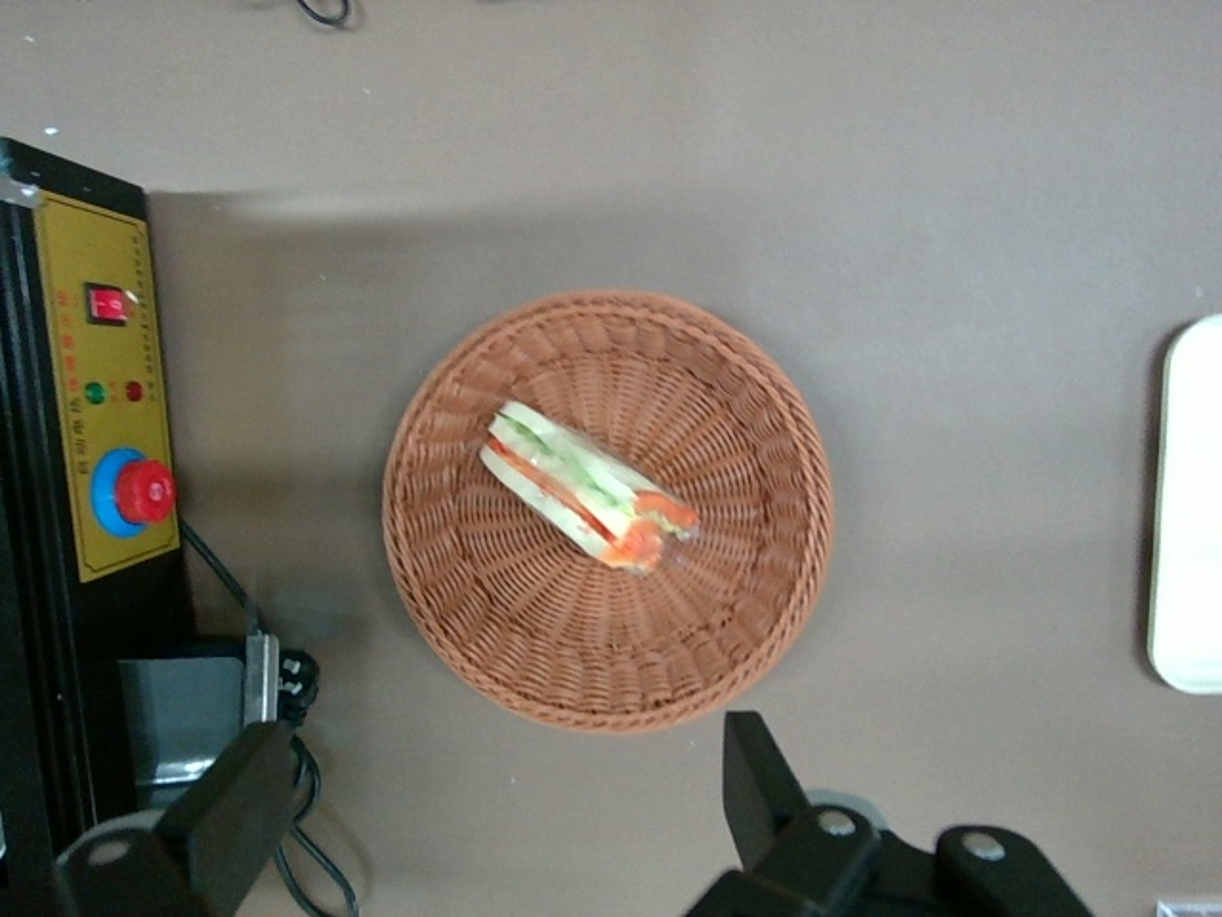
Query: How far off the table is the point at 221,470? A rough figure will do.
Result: 0 mm
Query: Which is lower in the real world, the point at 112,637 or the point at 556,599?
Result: the point at 556,599
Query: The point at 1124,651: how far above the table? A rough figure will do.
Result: 0 mm
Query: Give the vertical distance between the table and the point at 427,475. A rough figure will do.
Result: 38 mm
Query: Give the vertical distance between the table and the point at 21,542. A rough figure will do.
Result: 141 mm
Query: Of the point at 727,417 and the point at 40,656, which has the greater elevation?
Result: the point at 40,656
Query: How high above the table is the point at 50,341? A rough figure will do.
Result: 119 mm
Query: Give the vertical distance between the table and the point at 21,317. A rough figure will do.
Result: 137 mm
